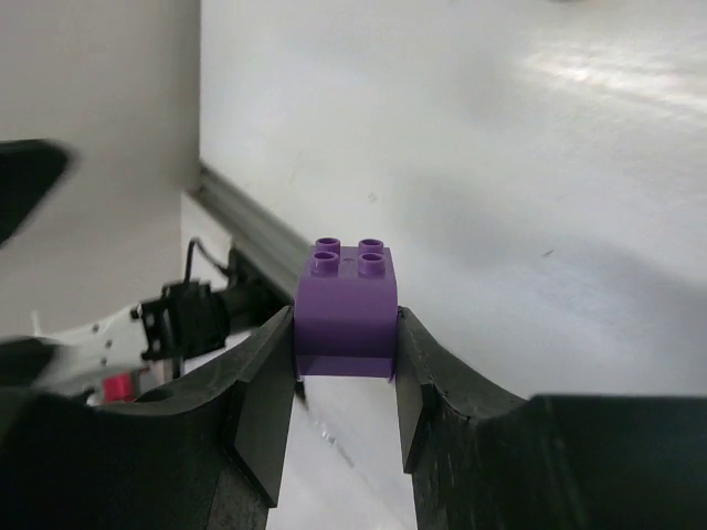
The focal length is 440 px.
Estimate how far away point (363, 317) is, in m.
0.13
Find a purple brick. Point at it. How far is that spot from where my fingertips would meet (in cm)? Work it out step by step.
Where the fingertips would meet: pixel (346, 317), depth ~ 14.9 cm
Purple brick: pixel (347, 289), depth ~ 13.8 cm
Forward = object depth - fingertip depth = 13.8 - 14.9 = -1.1 cm
Right of the fingertips ~ 0.1 cm
Down from the fingertips ~ -1.0 cm
Straight-line distance = sqrt(forward**2 + right**2 + down**2) = sqrt((-1.1)**2 + 0.1**2 + (-1.0)**2) = 1.5 cm
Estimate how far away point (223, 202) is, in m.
0.65
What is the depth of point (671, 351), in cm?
22.5
